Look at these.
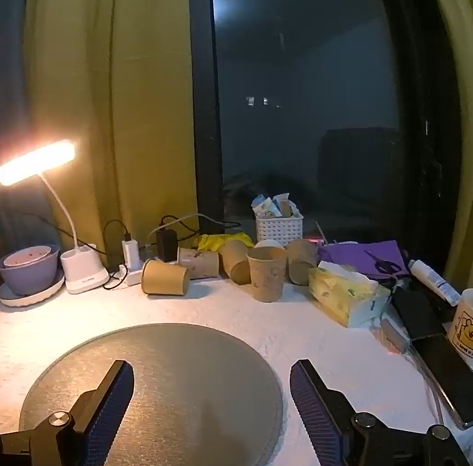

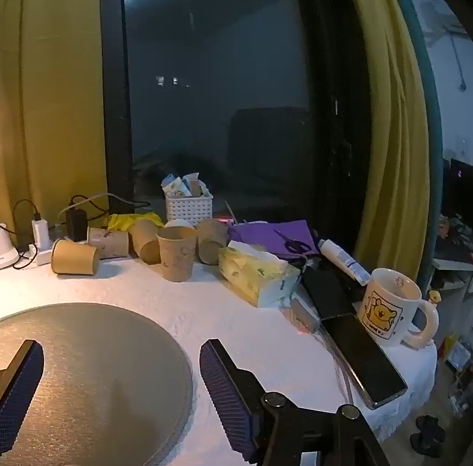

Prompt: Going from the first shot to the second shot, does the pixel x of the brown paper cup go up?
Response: no

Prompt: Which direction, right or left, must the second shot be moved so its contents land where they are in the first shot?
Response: right

